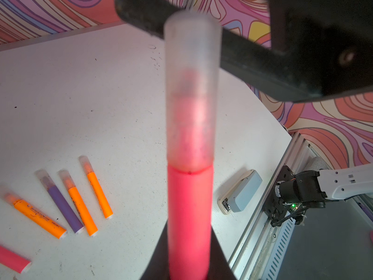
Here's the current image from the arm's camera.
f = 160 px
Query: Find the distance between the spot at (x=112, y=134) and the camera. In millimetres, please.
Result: 388 millimetres from the camera.
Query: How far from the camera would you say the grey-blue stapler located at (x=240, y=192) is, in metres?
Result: About 0.395 metres.
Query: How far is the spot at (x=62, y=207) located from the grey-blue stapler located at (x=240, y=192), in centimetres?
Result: Roughly 38.3 centimetres in a straight line.
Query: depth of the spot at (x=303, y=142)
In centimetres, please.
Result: Estimated at 67.0 centimetres.
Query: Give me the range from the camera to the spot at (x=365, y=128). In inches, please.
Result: I'd say 21.0 inches.
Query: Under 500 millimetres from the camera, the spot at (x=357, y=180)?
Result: Yes
